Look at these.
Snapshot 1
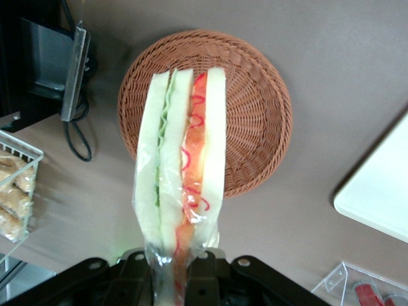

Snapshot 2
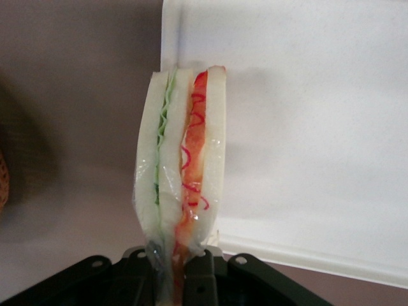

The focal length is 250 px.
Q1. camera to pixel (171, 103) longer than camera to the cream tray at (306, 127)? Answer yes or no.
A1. No

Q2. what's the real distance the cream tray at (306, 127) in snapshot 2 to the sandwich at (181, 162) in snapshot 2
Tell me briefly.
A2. Looks like 12.3 centimetres.

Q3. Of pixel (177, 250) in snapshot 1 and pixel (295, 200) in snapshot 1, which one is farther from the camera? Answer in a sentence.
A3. Pixel (295, 200) in snapshot 1 is the more distant one.

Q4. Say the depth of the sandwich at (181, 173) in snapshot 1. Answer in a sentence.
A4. I'd say 13.4 centimetres.

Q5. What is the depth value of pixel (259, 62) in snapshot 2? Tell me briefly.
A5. Looks like 18.6 centimetres.

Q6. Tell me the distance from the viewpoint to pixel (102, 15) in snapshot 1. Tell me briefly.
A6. Approximately 40.8 centimetres.

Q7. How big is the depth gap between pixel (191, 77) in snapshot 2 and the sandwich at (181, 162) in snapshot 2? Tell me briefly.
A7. Estimated 2.5 centimetres.

